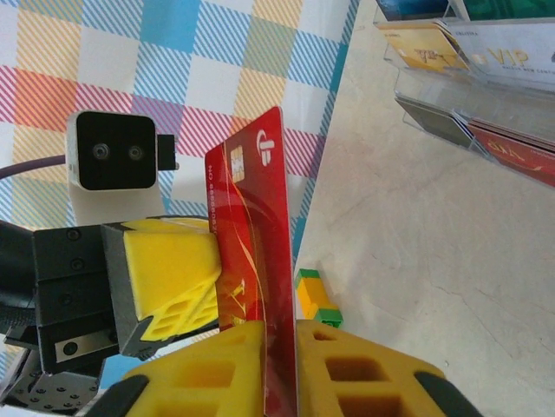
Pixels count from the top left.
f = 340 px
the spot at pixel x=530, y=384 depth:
225 millimetres.
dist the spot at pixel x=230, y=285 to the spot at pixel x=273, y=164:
52 millimetres.
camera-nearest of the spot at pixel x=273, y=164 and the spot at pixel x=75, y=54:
The spot at pixel x=273, y=164.
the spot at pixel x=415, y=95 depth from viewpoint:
301 millimetres.
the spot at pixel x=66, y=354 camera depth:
159 millimetres.
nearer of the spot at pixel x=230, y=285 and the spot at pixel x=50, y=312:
The spot at pixel x=230, y=285.
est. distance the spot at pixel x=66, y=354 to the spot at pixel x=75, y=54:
549 millimetres.
